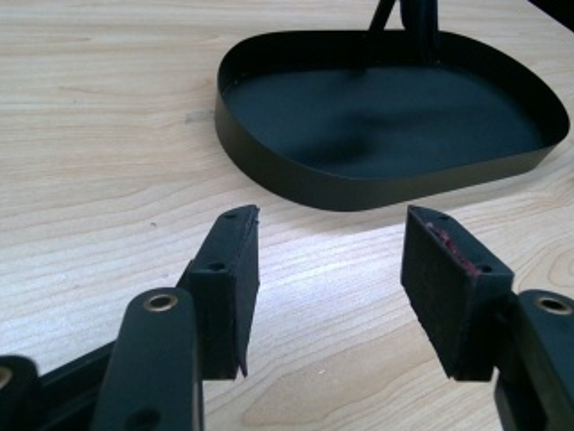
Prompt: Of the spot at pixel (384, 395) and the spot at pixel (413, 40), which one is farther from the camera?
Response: spot at pixel (413, 40)

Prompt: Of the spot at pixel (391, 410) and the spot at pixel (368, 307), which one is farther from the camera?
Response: spot at pixel (368, 307)

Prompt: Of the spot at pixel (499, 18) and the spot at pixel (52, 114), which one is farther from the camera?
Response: spot at pixel (499, 18)

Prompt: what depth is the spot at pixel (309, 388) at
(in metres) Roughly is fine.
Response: 0.17

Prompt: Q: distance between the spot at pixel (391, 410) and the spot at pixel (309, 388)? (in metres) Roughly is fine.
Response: 0.04

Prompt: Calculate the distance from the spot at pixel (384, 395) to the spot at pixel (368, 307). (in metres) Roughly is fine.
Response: 0.04

